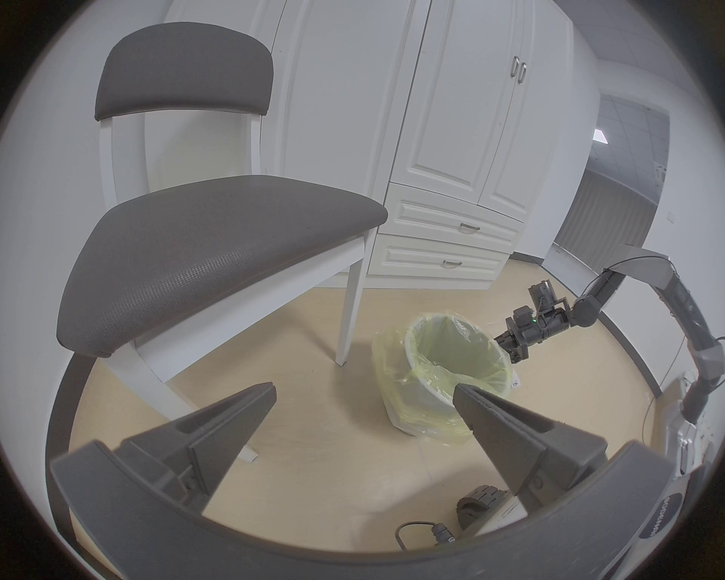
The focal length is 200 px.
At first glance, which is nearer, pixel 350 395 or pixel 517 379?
pixel 350 395

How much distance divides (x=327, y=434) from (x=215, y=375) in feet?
1.091

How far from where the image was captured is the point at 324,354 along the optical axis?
56.0 centimetres

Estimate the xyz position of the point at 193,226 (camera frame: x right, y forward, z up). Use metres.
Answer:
(-0.143, 0.130, 0.055)

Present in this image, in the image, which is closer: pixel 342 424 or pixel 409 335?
pixel 409 335

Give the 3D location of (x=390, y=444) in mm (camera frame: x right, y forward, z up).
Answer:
(66, 386, -360)

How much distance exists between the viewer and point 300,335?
1.953 ft

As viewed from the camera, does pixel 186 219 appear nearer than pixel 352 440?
Yes

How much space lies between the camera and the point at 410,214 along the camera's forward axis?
0.668 metres

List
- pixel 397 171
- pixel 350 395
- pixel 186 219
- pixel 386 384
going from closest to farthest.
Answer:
pixel 186 219
pixel 386 384
pixel 350 395
pixel 397 171

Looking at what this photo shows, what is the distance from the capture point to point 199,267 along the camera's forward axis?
0.096 metres

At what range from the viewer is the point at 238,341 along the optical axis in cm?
52.8

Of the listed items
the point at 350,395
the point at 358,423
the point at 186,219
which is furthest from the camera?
the point at 350,395

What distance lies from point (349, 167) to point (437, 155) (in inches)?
11.79

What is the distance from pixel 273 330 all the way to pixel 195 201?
1.555ft

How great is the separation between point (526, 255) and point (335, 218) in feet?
8.146

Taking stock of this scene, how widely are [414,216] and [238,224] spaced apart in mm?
646

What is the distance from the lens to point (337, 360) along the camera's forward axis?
529mm

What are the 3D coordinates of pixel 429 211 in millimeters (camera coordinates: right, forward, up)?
(250, 672, 295)

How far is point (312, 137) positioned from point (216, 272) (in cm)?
54.9

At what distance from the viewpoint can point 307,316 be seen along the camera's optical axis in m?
0.668

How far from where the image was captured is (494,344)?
37.2cm

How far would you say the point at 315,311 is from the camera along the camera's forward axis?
0.694 m
